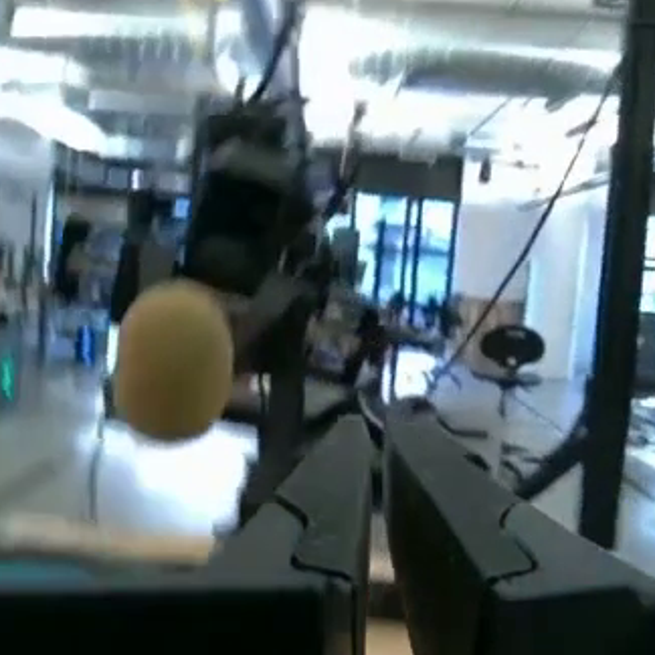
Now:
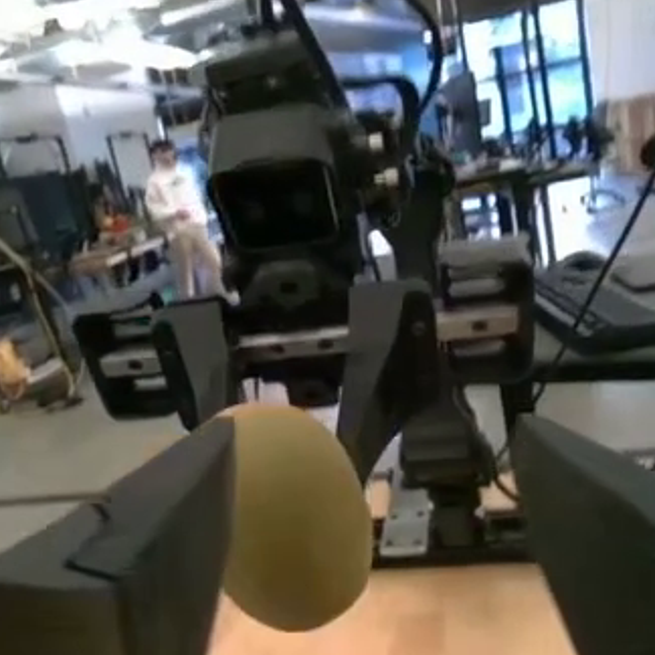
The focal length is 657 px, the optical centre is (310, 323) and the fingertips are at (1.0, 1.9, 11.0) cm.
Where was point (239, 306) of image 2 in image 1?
[184, 266]
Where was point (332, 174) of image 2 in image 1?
[284, 206]
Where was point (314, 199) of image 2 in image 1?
[268, 213]
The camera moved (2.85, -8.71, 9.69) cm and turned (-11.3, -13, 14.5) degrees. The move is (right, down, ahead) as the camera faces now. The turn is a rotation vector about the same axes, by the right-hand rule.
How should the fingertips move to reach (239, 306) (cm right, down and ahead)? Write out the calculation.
Match in image 1: (184, 266)
Lens distortion: small
Without the rotation = (184, 266) rotated by (11.3, 13, -14.5) degrees = (305, 150)
Parallax in y = 150 - 306 = -156 px
Pixels from centre = 150 - 323 = -173 px
Depth = (focal length * move down - pixels from centre * move ahead) / parallax = (657 * (-8.71) - (-173) * 9.69) / (-156) = (-5722.47 - (-1676.37)) / (-156) = -4046.1 / (-156) = 25.9 cm
Right of the camera = (x - centre x) * depth / focal length = (239 - 310) * 25.9 / 657 = -2.8 cm
Down from the camera = (y - centre y) * depth / focal length = (306 - 323) * 25.9 / 657 = -0.7 cm
From the fingertips = (right, down, depth) - fingertips = (-2.8, -0.7, 25.9) - (1.0, 1.9, 11.0) = (-3.8, -2.6, 14.9) cm
Is that point where the fingertips would close? no
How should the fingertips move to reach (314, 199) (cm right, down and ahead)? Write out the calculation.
Match in image 1: (268, 213)
Lens distortion: small
Without the rotation = (268, 213) rotated by (11.3, 13, -14.5) degrees = (373, 69)
Parallax in y = 69 - 199 = -130 px
Pixels from centre = 69 - 323 = -254 px
Depth = (focal length * move down - pixels from centre * move ahead) / parallax = (657 * (-8.71) - (-254) * 9.69) / (-130) = (-5722.47 - (-2461.26)) / (-130) = -3261.21 / (-130) = 25.1 cm
Right of the camera = (x - centre x) * depth / focal length = (314 - 310) * 25.1 / 657 = 0.2 cm
Down from the camera = (y - centre y) * depth / focal length = (199 - 323) * 25.1 / 657 = -4.7 cm
From the fingertips = (right, down, depth) - fingertips = (0.2, -4.7, 25.1) - (1.0, 1.9, 11.0) = (-0.8, -6.6, 14.1) cm
Is that point where the fingertips would close? no
